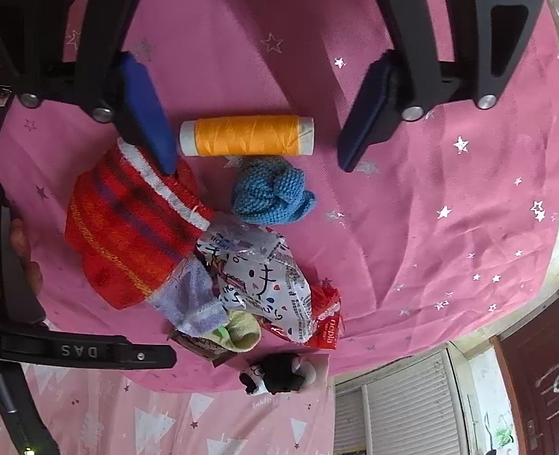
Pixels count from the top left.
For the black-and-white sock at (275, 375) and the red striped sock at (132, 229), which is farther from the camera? black-and-white sock
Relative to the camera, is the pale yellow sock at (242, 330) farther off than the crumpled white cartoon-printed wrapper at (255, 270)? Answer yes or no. Yes.
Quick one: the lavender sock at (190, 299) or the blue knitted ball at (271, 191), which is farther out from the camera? lavender sock
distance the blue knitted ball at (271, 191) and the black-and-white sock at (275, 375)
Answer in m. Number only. 0.193
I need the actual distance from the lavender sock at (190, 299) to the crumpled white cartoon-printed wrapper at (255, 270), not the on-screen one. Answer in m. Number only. 0.043
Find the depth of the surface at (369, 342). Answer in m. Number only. 0.238
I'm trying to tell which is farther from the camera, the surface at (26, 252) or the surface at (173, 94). surface at (26, 252)
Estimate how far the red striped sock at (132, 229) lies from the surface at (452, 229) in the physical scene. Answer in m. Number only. 0.186
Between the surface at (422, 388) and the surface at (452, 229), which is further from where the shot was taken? surface at (422, 388)
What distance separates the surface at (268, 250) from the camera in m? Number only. 0.124
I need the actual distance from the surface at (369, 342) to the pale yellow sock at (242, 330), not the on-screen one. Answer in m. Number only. 0.130
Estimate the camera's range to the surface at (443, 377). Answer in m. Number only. 1.473
